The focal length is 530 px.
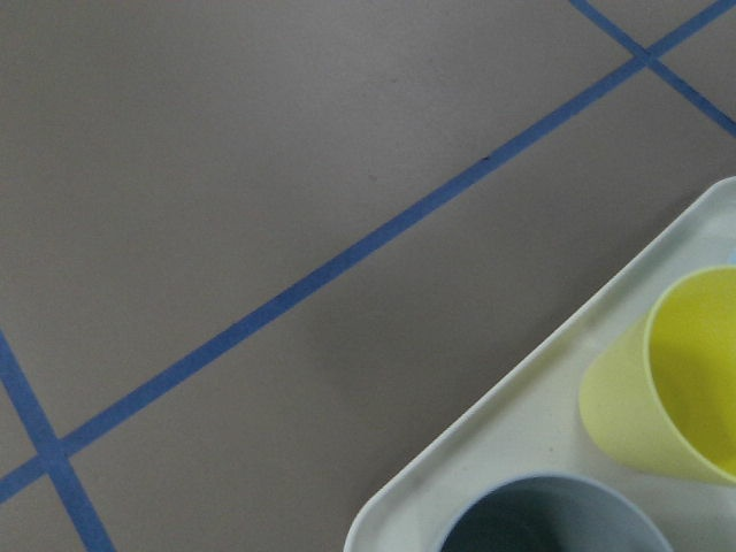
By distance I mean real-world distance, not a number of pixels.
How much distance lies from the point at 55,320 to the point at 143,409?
0.066 meters

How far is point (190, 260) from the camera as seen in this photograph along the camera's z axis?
28.0 cm

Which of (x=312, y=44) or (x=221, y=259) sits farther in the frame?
(x=312, y=44)

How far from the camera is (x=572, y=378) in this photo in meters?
0.259

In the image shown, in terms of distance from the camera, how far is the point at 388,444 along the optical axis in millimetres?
247

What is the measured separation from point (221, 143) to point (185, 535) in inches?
8.03

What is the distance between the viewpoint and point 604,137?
0.316 metres

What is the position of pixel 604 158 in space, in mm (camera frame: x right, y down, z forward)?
(137, -70, 310)

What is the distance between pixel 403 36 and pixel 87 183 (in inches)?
8.26

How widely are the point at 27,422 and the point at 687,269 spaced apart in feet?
1.104

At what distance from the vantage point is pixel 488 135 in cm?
31.4

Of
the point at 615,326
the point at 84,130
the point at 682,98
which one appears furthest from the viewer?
the point at 682,98

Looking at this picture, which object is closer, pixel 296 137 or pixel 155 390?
pixel 155 390

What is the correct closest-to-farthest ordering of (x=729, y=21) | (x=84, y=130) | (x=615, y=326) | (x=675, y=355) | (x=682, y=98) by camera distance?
(x=675, y=355) < (x=615, y=326) < (x=84, y=130) < (x=682, y=98) < (x=729, y=21)

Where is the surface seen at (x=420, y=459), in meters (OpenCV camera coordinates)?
(0.023, 0.081, 0.240)

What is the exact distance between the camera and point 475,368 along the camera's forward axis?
0.858ft

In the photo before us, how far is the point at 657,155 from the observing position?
0.312 meters

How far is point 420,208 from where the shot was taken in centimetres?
29.5

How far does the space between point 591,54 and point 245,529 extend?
33.6 cm

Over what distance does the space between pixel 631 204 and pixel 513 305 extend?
0.310ft

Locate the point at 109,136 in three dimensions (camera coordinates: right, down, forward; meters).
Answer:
(-0.149, -0.082, 0.307)

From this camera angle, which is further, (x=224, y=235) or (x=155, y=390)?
(x=224, y=235)

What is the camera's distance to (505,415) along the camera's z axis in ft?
0.826
